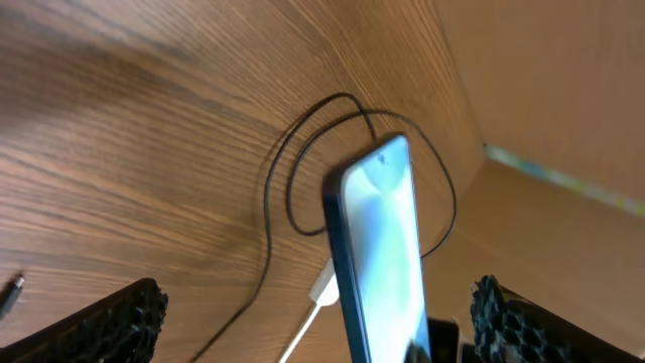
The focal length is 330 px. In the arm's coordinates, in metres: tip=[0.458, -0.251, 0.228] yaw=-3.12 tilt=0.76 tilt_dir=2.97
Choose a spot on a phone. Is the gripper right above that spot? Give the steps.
Phone: at (368, 185)
Where the gripper would land: (104, 94)
Gap right in the picture ≈ 0.037 m
Gap up in the picture ≈ 0.015 m (measured in the arm's xy plane; from this camera angle, the point appears below the landing spot)
Picture right, in the arm's axes = (cos(yaw), sin(yaw)) = (cos(-3.12), sin(-3.12)) = (-1.000, -0.022)
Picture up, in the arm's axes = (-sin(yaw), cos(yaw)) = (0.022, -1.000)
Move = gap right · picture right + gap up · picture up = 0.037 · (-1.000, -0.022) + 0.015 · (0.022, -1.000) = (-0.037, -0.016) m
Target = tip + move = (0.458, -0.251) + (-0.037, -0.016) = (0.421, -0.267) m
Length of the move = √((-0.037)² + (-0.016)²) = 0.040 m
Lined up (within 0.02 m)? 0.040 ≥ 0.02, so no
